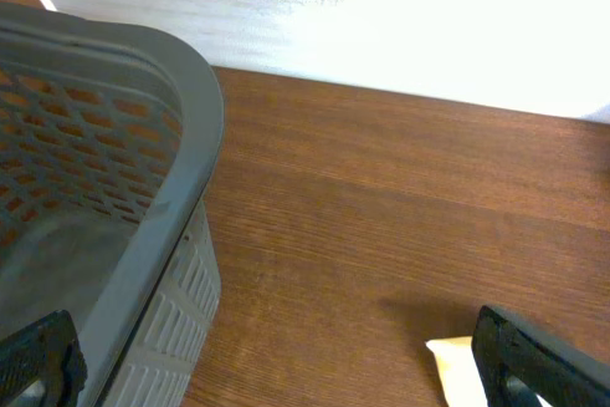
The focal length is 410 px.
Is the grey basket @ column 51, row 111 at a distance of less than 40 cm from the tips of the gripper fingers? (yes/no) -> Yes
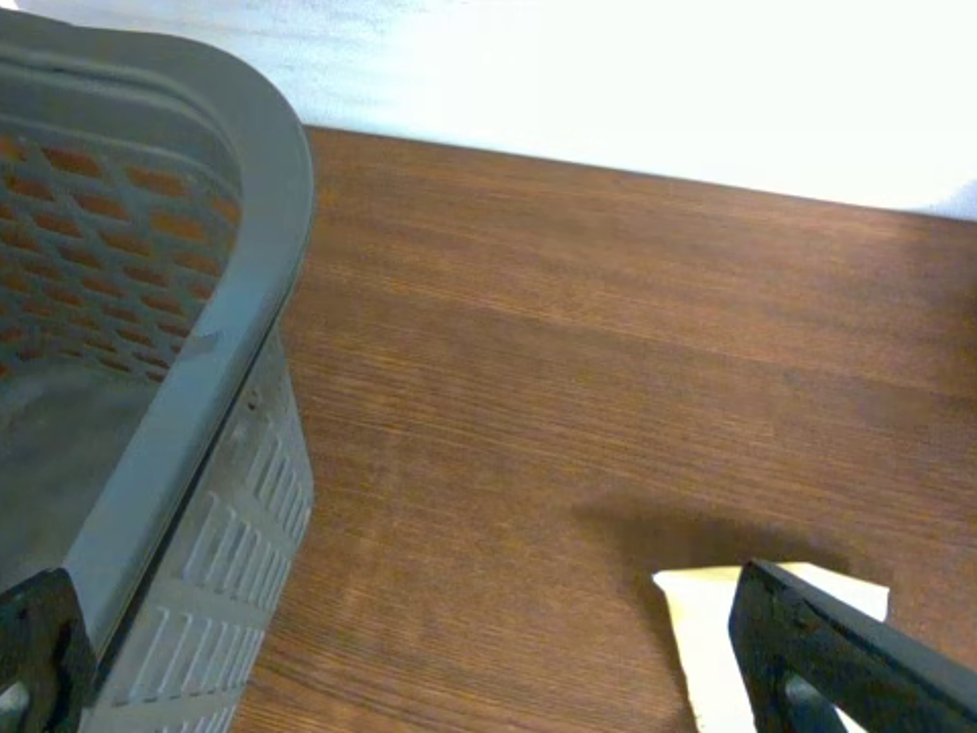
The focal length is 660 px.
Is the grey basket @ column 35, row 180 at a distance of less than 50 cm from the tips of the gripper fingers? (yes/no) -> Yes
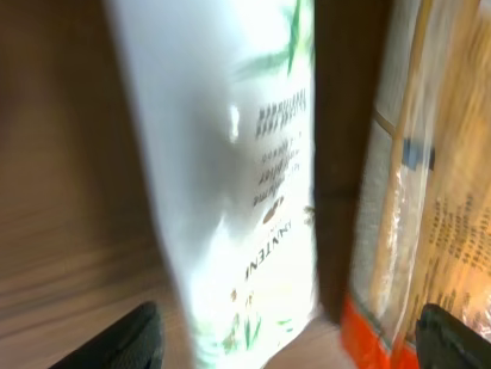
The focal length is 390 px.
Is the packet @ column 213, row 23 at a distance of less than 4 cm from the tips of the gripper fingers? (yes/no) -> No
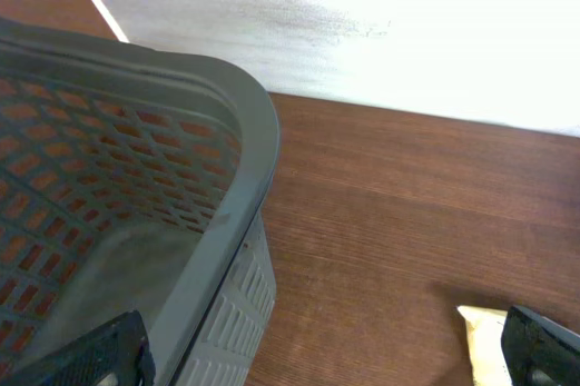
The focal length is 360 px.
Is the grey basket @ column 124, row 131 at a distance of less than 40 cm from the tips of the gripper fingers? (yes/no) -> Yes
